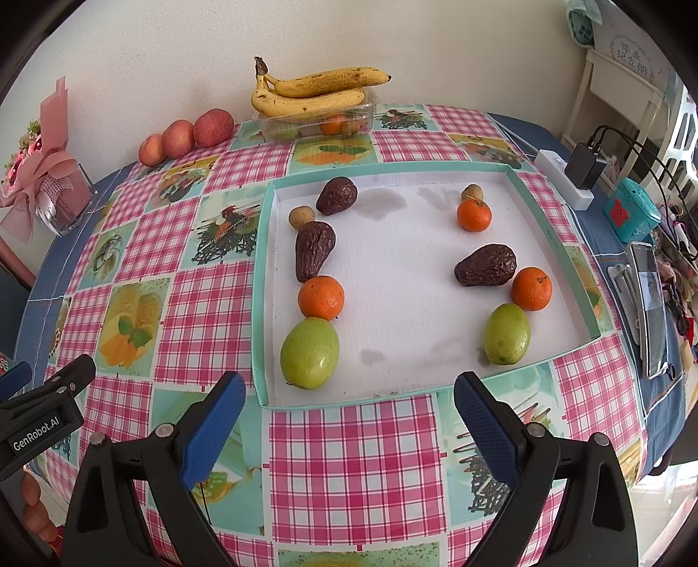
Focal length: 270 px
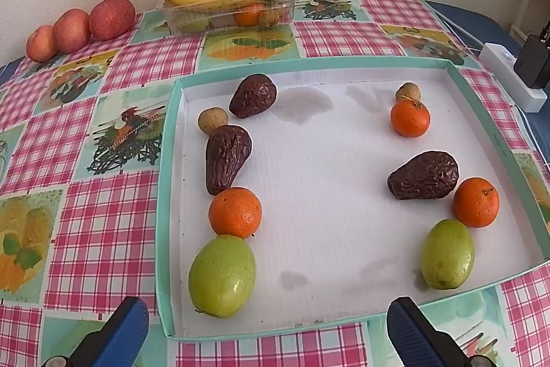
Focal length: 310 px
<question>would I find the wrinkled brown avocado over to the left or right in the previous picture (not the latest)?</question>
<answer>right</answer>
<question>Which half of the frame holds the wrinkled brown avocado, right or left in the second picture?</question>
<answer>right</answer>
